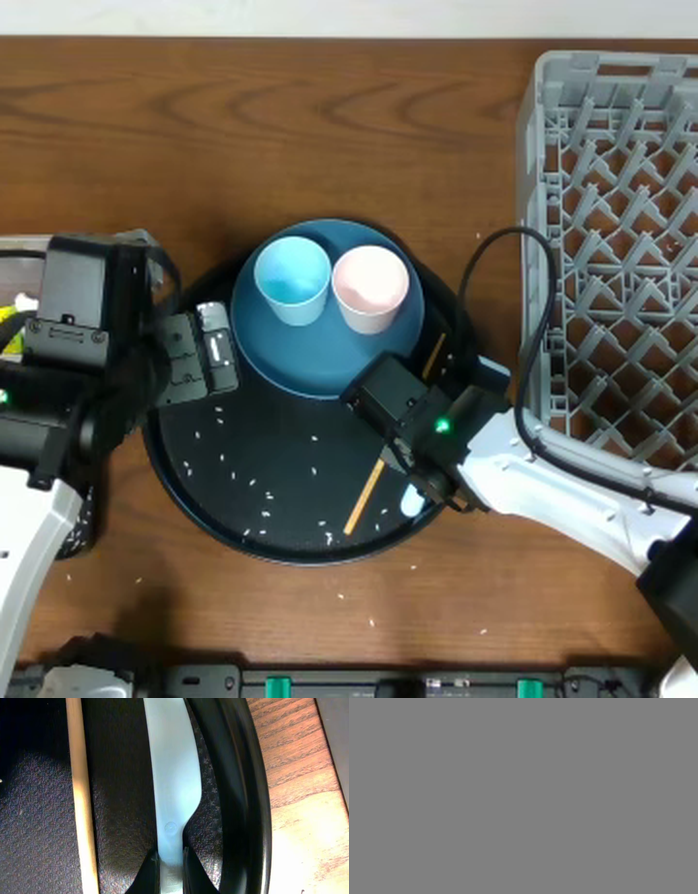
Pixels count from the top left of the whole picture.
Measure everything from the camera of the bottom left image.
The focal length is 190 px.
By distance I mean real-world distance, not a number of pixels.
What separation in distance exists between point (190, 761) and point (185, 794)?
1.5 centimetres

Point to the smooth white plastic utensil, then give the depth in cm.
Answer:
(170, 779), 8.4 cm

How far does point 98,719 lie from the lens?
0.275 ft

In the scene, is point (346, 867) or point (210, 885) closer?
point (210, 885)

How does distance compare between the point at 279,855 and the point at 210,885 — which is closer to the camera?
the point at 210,885

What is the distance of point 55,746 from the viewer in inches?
3.37

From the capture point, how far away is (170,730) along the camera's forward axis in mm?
82

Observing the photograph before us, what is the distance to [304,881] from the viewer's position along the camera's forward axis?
0.096 meters

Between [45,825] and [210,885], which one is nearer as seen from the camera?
[210,885]

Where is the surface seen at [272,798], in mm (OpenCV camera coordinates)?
(47, 1, 89)

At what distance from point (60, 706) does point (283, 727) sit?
0.101 m

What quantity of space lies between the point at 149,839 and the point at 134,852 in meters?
0.011

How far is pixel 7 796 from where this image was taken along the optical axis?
9.0 cm

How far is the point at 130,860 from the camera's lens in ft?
0.305

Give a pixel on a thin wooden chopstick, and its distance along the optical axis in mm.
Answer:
[80, 796], 88 mm

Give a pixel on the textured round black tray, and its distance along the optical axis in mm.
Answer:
(243, 779), 80 mm

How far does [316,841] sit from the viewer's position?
0.091m

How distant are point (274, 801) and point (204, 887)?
55mm

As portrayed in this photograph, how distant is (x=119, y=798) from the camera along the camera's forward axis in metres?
0.089

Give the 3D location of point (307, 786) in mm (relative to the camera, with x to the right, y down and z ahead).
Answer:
(63, -5, 87)
